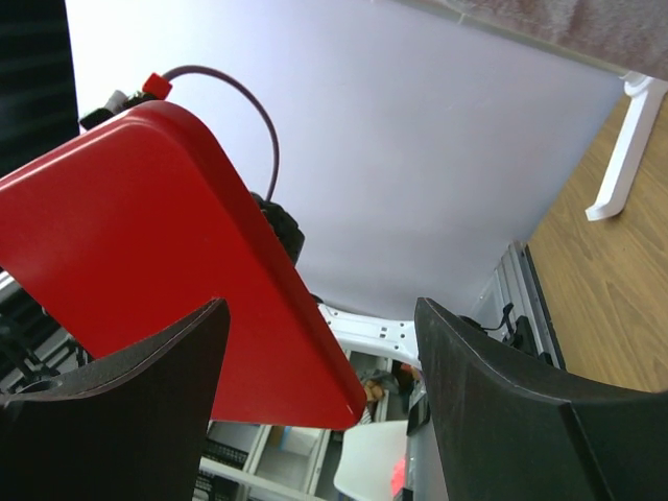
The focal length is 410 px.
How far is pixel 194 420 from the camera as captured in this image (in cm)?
11.2

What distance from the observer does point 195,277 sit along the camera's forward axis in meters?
0.175

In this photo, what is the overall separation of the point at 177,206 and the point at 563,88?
0.663 metres

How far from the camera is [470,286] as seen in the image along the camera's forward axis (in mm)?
861

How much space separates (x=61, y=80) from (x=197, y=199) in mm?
2627

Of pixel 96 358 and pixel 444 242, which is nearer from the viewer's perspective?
pixel 96 358

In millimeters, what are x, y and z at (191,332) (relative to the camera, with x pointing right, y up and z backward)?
(-39, -21, -110)

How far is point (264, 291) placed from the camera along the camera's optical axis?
16.7cm

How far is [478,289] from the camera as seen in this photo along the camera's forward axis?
86.1 cm

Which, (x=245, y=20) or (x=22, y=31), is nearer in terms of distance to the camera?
(x=245, y=20)

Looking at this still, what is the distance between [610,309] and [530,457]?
0.478m

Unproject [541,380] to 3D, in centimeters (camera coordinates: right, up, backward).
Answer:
(3.7, -2.3, -7.4)

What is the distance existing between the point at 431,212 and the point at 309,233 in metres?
0.256

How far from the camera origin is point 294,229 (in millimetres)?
463

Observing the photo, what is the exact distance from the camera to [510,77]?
0.628 meters

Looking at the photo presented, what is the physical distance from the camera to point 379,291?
0.917 m

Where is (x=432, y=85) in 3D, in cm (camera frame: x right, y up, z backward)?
(15.4, 27.0, -65.7)

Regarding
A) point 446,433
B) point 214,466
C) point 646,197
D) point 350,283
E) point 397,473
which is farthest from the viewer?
point 214,466

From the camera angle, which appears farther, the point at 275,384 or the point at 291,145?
the point at 291,145

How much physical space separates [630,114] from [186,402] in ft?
1.954

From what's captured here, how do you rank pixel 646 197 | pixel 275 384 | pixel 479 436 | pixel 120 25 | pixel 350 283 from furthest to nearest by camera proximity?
pixel 350 283, pixel 120 25, pixel 646 197, pixel 275 384, pixel 479 436

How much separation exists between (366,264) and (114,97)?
0.634m

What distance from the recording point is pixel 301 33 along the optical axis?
2.133 ft
